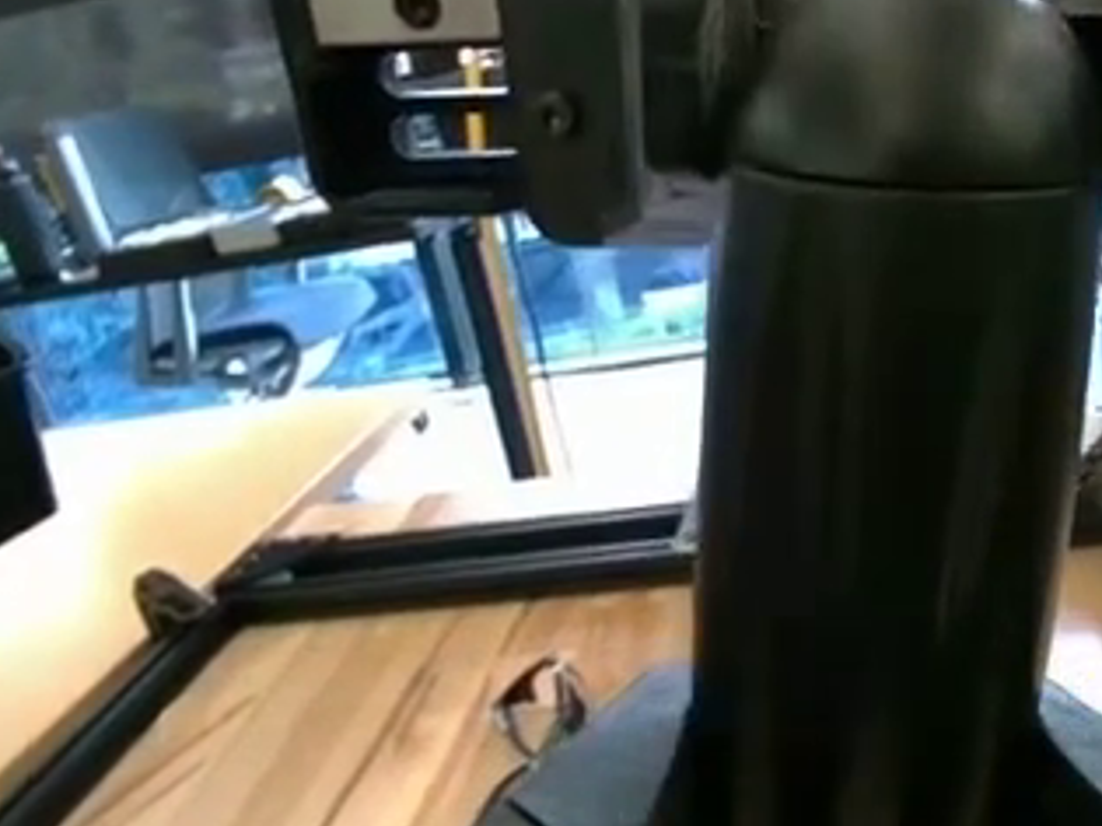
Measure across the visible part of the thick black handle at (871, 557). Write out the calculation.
Actual span ≈ 2.7 cm
Edges: (700, 542), (1055, 575)
Span in pixels = √((1055 − 700)² + (575 − 542)²) = 357 px
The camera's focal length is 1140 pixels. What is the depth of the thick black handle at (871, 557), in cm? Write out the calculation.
Distance = focal length × actual span / span in pixels = 1140 × 2.7 / 357 = 8.6 cm
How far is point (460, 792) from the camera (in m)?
0.501
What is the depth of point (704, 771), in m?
0.094
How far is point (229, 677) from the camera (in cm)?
63.9
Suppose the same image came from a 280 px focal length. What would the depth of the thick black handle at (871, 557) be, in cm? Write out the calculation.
Distance = focal length × actual span / span in pixels = 280 × 2.7 / 357 = 2.1 cm
